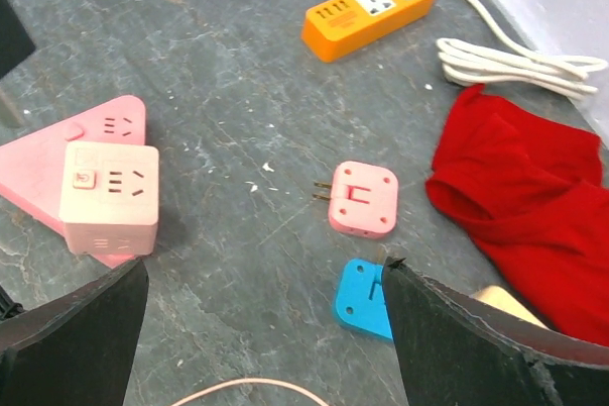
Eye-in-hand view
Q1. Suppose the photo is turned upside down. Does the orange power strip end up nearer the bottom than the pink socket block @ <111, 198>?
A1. yes

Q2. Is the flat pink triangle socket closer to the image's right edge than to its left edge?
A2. no

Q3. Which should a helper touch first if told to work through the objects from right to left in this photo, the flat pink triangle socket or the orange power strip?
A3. the orange power strip

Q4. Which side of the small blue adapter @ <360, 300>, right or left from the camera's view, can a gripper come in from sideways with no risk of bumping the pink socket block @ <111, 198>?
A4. right

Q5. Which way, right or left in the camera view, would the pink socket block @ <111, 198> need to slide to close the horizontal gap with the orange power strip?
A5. right

